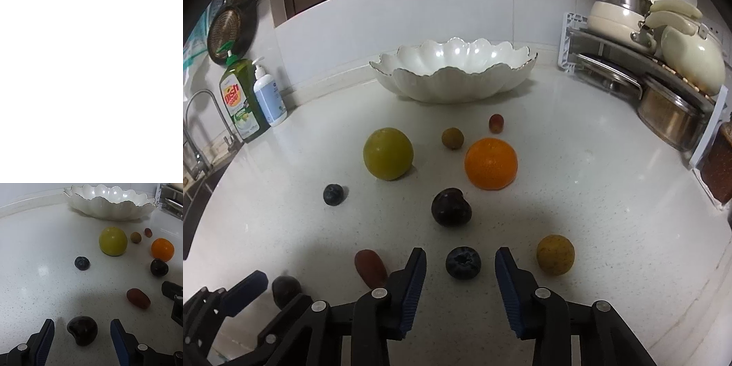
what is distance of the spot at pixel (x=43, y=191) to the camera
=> Measured from the camera, the spot at pixel (x=43, y=191) is 16.3 in away.
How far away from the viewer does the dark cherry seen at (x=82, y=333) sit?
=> The range from the camera to the dark cherry seen at (x=82, y=333) is 4.3 in.
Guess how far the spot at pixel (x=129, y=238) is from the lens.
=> The scene depth at the spot at pixel (x=129, y=238) is 10.8 in.
